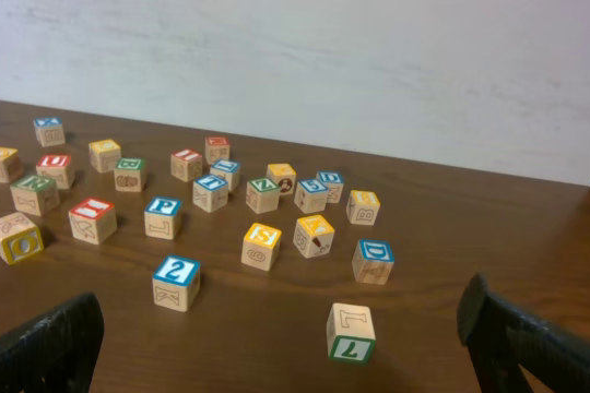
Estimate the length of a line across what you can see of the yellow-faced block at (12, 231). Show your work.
Actual size: about 3.9 cm
Edge pixels: (7, 216), (22, 257)
Size in pixels = sqrt((22 - 7)^2 + (257 - 216)^2) = 44 px
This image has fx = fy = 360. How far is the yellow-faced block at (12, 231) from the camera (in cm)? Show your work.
Distance from the camera = focal length * actual size / size in pixels = 360 * 3.9 / 44 = 31.9 cm
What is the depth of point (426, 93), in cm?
56.5
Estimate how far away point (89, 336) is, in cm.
8.7
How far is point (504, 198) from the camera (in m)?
0.55
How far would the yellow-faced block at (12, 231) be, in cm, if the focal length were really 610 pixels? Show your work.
Distance from the camera = focal length * actual size / size in pixels = 610 * 3.9 / 44 = 54.1 cm
